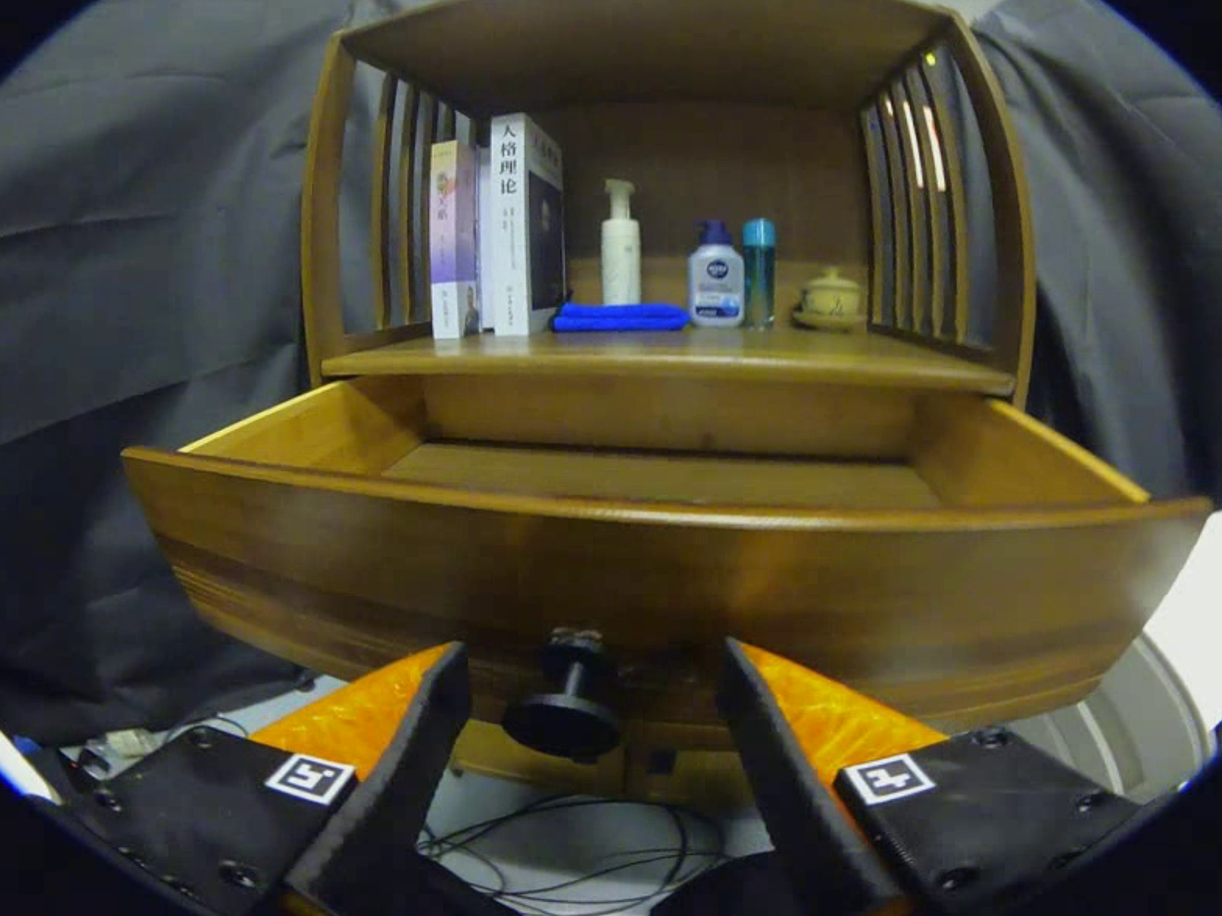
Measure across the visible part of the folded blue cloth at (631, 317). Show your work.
Real size ~ 13.2 cm
Endpoints: (554, 317), (687, 317)
Size in pixels = 687 - 554 = 133 px
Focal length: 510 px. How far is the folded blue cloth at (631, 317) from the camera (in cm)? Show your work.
Depth = focal length * real size / size in pixels = 510 * 13.2 / 133 = 50.6 cm
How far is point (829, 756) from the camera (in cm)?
7.8
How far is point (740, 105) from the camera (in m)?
0.505
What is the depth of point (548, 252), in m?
0.520
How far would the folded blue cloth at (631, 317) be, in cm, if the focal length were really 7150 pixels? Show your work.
Depth = focal length * real size / size in pixels = 7150 * 13.2 / 133 = 709.6 cm
